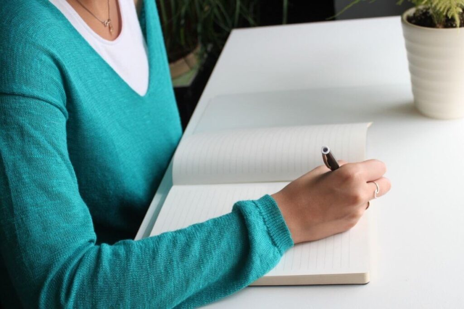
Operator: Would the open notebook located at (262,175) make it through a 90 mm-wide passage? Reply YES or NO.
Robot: NO
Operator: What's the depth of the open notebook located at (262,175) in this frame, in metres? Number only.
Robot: 0.904
